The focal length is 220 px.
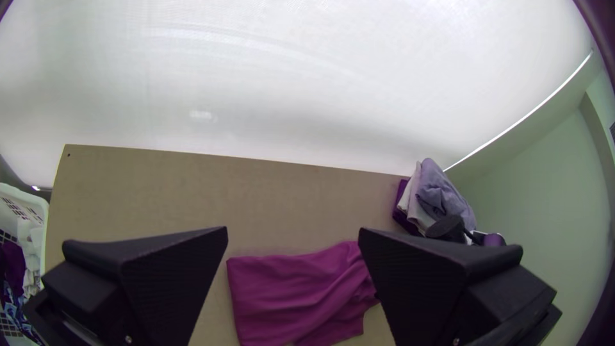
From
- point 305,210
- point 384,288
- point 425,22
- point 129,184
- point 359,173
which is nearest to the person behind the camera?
point 384,288

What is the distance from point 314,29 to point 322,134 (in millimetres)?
283

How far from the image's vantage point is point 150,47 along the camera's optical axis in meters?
0.241

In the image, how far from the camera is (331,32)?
0.288 meters

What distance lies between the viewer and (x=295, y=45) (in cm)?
30.6

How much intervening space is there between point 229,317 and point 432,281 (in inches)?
14.59

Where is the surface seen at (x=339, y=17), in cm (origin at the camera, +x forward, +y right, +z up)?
(26.4, 7.1, 24.0)

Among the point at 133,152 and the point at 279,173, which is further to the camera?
the point at 279,173

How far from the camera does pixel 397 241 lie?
7.4 centimetres

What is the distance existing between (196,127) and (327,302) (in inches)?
17.29

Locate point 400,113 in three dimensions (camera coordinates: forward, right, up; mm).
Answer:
(504, 279, 165)

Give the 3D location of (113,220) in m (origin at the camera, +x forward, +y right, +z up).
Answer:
(0.294, -0.318, -0.076)

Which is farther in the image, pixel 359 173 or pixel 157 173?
pixel 359 173

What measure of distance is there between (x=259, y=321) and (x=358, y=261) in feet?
0.786

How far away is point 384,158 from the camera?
0.663 metres

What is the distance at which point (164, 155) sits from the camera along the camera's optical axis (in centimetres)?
39.1

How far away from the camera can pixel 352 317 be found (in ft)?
1.283

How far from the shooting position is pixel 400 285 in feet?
0.228

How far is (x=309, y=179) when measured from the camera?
0.521 m

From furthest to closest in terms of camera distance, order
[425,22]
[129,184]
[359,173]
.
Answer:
[359,173], [129,184], [425,22]

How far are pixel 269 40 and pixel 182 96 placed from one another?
0.610ft

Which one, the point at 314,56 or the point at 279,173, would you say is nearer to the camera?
the point at 314,56

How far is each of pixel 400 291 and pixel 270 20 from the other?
33.5cm
